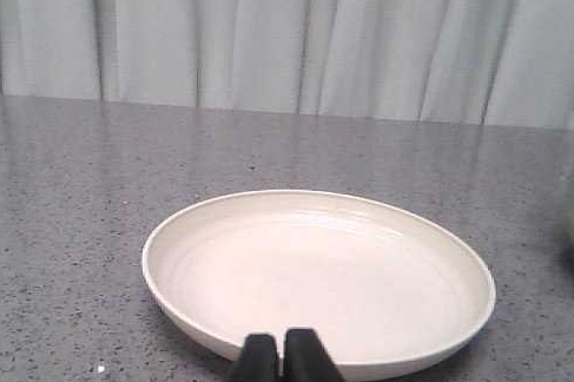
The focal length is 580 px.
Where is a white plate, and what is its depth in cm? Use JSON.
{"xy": [393, 294], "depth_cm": 34.3}
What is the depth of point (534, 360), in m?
0.309
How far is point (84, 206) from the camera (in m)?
0.446
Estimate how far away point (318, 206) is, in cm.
41.8
